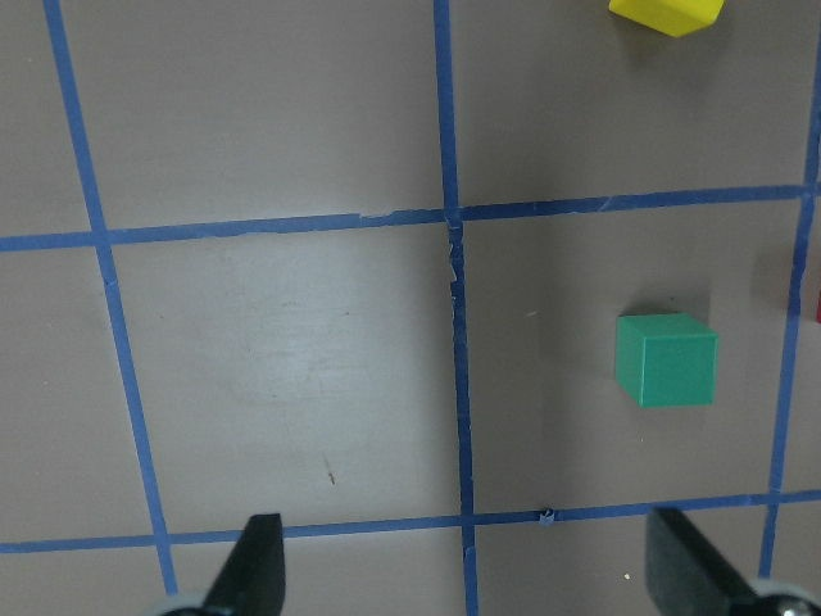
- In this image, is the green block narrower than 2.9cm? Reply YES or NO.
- NO
